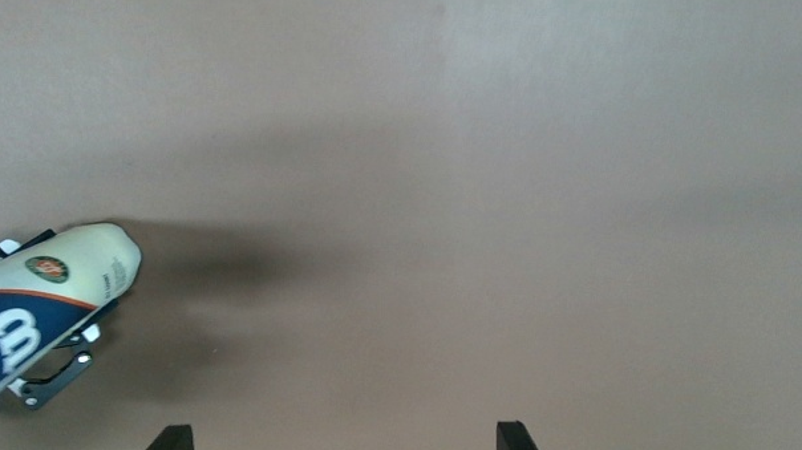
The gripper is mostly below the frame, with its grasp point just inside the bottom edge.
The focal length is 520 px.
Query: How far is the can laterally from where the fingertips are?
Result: Left: 21.9cm.
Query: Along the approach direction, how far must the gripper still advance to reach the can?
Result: Approx. 16.2cm.
